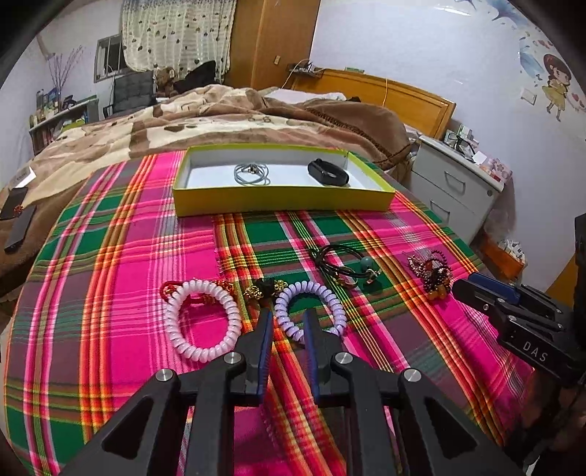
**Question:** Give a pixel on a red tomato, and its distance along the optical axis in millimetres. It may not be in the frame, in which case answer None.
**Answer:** None

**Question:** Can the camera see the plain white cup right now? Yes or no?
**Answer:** no

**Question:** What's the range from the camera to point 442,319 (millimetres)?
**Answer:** ~173 millimeters

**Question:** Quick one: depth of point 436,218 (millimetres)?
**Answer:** ~324 millimeters

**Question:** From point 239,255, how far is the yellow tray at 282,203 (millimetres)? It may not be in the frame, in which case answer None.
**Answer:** ~86 millimeters

